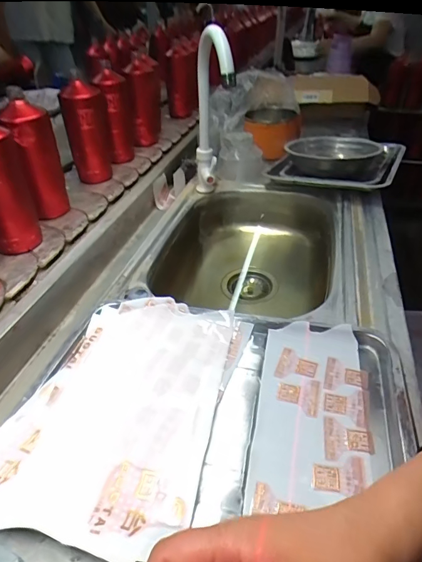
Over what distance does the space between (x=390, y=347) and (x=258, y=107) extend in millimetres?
780

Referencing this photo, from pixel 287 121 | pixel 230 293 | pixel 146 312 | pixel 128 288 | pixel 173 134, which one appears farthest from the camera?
pixel 173 134

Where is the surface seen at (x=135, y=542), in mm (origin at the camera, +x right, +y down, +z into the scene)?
(-57, 197, 297)

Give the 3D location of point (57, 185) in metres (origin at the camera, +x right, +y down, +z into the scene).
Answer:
(-0.279, -0.173, 0.717)

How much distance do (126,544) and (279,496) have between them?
0.128 metres

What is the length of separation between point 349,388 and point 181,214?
497mm

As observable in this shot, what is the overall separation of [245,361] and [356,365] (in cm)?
12.5

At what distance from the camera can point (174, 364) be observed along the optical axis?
1.484 feet

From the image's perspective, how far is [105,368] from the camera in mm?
459

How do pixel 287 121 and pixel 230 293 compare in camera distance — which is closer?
pixel 230 293

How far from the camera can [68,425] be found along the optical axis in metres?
0.400

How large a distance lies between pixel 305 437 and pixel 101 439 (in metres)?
0.197

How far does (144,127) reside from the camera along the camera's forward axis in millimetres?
999

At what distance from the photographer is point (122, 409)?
41.3 centimetres

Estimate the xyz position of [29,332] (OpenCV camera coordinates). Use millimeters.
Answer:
(-240, 67, 522)

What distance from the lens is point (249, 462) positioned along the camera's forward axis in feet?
1.192

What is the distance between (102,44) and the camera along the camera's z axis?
4.216ft

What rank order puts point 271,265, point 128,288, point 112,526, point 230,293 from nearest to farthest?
point 112,526 < point 128,288 < point 230,293 < point 271,265

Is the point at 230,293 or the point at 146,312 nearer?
the point at 146,312

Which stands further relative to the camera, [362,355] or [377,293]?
[377,293]

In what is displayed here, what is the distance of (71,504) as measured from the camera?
1.076ft

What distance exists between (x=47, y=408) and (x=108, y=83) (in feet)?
2.472

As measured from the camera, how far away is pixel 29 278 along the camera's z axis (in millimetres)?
571
